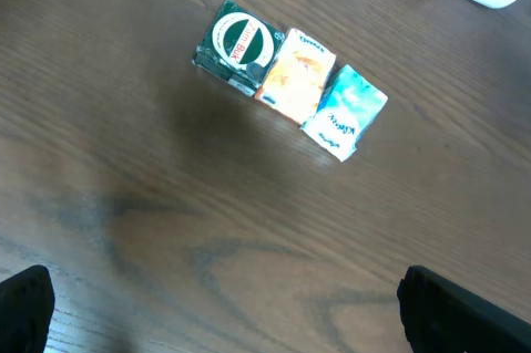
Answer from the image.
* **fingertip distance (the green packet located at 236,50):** 0.25 m
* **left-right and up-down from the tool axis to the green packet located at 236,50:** 0.01 m right, 0.02 m up
